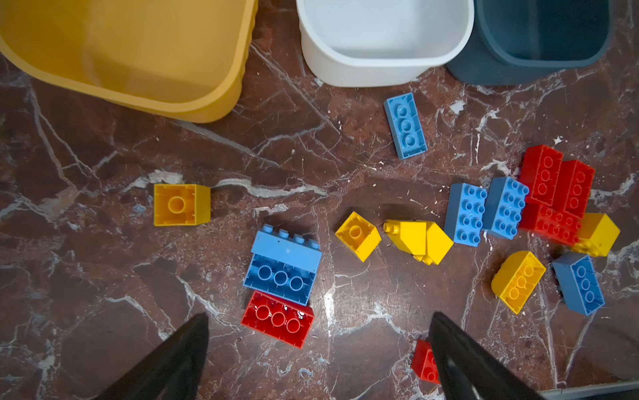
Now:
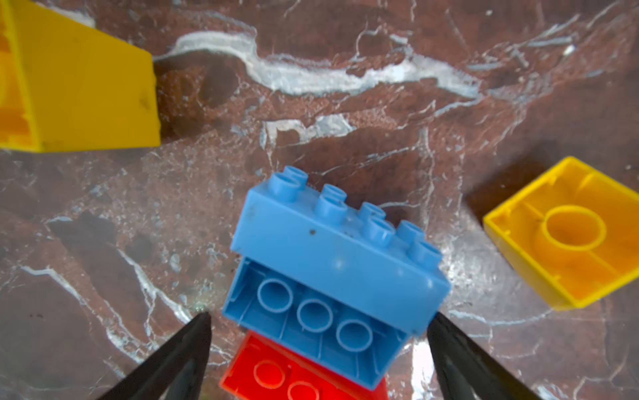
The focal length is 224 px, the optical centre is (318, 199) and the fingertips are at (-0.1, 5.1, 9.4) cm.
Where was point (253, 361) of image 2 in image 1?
[255, 307]
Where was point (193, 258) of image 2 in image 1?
[218, 272]
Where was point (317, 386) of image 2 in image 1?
[284, 312]
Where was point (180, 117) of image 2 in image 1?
[217, 209]
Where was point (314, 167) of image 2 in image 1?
[275, 223]
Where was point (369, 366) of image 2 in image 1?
[303, 295]
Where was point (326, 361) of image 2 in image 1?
[286, 297]
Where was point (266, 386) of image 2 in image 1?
[261, 319]
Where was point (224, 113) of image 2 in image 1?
[237, 206]
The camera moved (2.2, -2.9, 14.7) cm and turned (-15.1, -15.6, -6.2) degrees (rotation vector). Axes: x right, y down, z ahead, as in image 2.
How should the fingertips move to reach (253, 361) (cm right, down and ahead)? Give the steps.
In image 1: (255, 307)
Lens distortion: small
With the camera's turn undone = (255, 307) rotated by (15.1, 15.6, 6.2) degrees = (313, 235)
Shift in y = 235 - 361 = -126 px
Pixels from centre = 235 - 199 = 36 px
Depth = (focal length * move down - pixels from centre * move ahead) / shift = (224 * (-2.9) - 36 * 14.7) / (-126) = (-649.6 - 529.2) / (-126) = -1178.8 / (-126) = 9.4 cm
Right of the camera: about -2.7 cm
Down from the camera: about 6.3 cm
Offset = (right, down, depth) - fingertips = (-2.7, 6.3, 9.4) - (-0.1, 5.1, 9.4) = (-2.6, 1.2, 0.0) cm
Between the fingers? maybe
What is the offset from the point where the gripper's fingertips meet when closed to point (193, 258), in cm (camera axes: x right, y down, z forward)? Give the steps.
In image 1: (218, 272)
Lens distortion: small
With the camera's turn undone = (218, 272) rotated by (15.1, 15.6, 6.2) degrees = (284, 201)
Shift in x = 284 - 193 = 91 px
Pixels from centre = 284 - 318 = -34 px
Depth = (focal length * move right - pixels from centre * move ahead) / shift = (224 * 2.2 - (-34) * 14.7) / 91 = (492.8 - (-499.8)) / 91 = 992.6 / 91 = 10.9 cm
Right of the camera: about -6.1 cm
Down from the camera: about 2.7 cm
Offset = (right, down, depth) - fingertips = (-6.1, 2.7, 10.9) - (-0.1, 5.1, 9.4) = (-6.0, -2.4, 1.5) cm
Between the fingers? no
